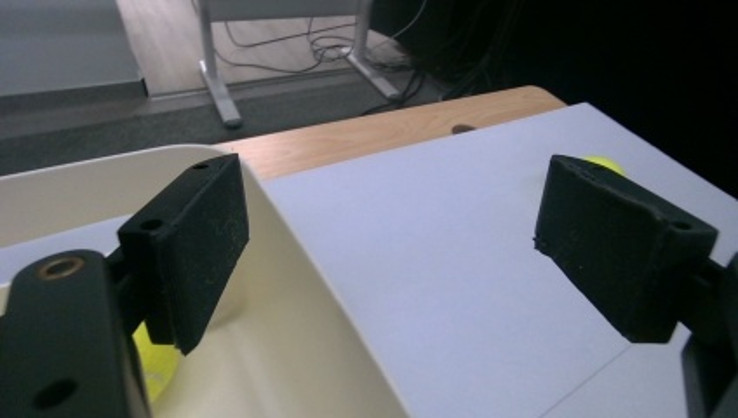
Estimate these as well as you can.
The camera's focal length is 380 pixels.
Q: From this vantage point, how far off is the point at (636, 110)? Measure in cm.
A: roughly 114.5cm
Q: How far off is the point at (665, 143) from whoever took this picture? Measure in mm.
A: roughly 1081mm
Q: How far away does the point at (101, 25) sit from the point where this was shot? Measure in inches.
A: roughly 53.7in
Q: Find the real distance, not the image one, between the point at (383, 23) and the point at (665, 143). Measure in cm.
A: roughly 150.8cm
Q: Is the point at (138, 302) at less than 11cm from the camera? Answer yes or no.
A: yes
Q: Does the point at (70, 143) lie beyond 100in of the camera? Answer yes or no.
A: no
